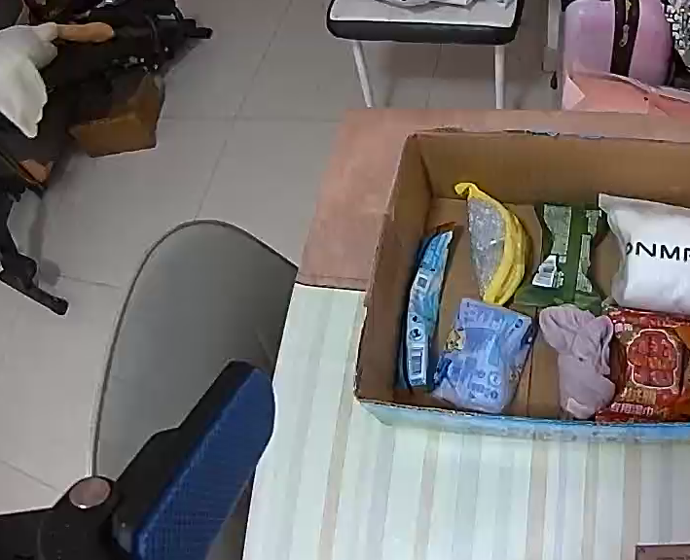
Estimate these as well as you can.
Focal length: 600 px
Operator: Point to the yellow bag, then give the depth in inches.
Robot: (x=497, y=244), 21.9 inches
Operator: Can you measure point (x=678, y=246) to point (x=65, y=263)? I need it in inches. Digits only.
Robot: 71.0
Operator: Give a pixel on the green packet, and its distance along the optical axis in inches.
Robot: (x=562, y=259), 20.8 inches
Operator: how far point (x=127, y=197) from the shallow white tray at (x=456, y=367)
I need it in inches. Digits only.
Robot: not in this picture
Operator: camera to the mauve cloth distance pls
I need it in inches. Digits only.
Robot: 19.2
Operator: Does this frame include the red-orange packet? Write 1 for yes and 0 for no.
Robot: 1
